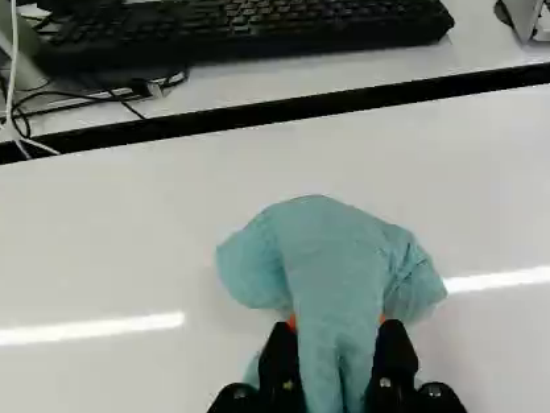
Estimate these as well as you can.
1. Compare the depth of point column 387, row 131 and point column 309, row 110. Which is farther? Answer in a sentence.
Point column 309, row 110, it's more distant.
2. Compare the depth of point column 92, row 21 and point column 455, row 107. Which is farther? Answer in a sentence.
Point column 92, row 21, it's more distant.
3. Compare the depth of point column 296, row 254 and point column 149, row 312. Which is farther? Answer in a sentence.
Point column 149, row 312, it's more distant.
